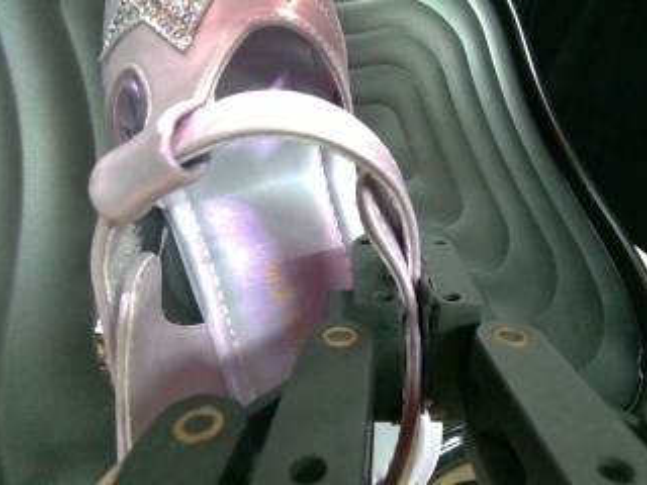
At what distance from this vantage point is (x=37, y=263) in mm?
135

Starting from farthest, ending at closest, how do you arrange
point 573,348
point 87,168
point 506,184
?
point 506,184 > point 573,348 > point 87,168

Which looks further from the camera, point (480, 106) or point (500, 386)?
point (480, 106)

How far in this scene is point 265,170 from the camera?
0.471 ft

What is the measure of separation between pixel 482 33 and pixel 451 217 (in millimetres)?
110

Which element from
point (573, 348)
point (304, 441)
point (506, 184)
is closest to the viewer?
point (304, 441)

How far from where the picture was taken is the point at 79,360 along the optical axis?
132 mm

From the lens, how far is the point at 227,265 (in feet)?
0.438

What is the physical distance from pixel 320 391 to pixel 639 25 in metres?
1.377

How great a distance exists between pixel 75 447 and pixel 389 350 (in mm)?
99

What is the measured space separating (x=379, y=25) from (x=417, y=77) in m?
0.032

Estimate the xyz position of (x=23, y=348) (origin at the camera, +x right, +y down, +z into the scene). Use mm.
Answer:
(-84, 30, 128)

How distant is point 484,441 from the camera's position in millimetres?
71

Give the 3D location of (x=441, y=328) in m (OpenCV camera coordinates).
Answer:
(0.022, 0.016, 0.079)

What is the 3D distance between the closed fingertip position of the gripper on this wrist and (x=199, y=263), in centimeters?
5.2

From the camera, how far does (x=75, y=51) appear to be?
0.509 feet

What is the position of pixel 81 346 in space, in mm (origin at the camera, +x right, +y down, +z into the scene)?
(-71, 31, 133)

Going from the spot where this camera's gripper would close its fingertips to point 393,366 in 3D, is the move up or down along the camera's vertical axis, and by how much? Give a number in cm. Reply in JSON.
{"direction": "down", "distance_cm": 1.7}

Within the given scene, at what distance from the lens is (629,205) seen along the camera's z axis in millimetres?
1070

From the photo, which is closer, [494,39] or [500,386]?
[500,386]

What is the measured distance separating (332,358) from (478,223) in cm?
14.3

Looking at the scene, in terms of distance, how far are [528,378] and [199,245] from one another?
93 millimetres

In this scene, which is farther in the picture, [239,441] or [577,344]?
[577,344]

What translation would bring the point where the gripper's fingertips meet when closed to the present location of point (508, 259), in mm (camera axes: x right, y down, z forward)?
(63, 1, 75)

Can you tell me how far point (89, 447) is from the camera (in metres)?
0.126

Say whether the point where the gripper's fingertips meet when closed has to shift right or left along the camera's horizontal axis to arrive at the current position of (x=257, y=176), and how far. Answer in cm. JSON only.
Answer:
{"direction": "left", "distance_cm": 3.9}

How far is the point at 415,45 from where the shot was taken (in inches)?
8.38
